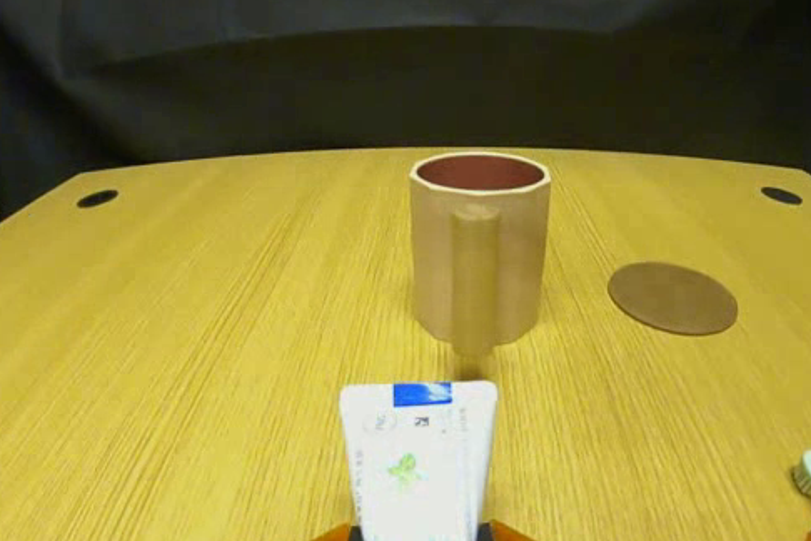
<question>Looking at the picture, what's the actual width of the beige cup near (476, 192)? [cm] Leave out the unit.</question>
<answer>6.6</answer>
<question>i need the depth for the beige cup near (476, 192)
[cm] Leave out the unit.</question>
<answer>24.1</answer>
